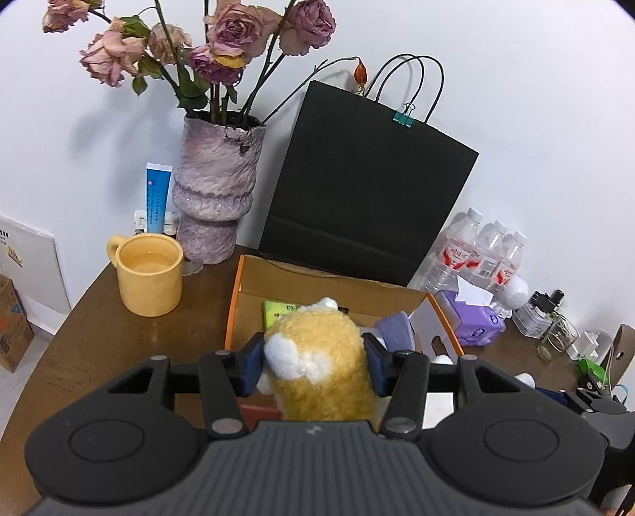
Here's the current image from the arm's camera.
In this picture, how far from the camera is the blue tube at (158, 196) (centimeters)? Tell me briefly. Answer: Depth: 42.6 cm.
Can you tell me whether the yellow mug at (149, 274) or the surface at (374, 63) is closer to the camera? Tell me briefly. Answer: It looks like the yellow mug at (149, 274) is nearer.
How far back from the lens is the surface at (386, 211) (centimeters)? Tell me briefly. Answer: The surface at (386, 211) sits about 41.2 cm away.
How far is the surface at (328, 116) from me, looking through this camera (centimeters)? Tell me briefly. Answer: I'd say 34.5 cm.
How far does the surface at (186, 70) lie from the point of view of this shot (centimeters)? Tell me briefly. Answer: About 30.0 cm.
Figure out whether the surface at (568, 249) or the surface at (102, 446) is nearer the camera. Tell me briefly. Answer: The surface at (102, 446), I think.
